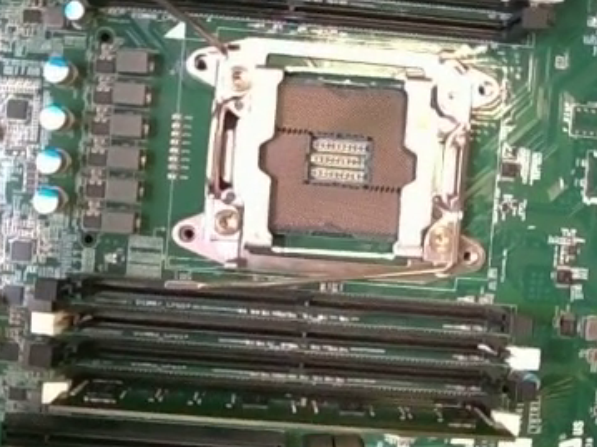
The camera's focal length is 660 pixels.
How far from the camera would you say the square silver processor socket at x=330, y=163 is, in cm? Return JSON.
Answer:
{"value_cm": 21.7}
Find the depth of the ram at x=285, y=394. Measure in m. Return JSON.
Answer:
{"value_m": 0.215}
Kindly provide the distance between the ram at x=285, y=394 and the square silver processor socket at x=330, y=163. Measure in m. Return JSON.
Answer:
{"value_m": 0.077}
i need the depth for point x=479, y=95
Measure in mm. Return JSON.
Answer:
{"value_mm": 220}
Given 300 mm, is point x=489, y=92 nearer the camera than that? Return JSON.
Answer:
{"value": true}
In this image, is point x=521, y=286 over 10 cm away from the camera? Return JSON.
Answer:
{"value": true}
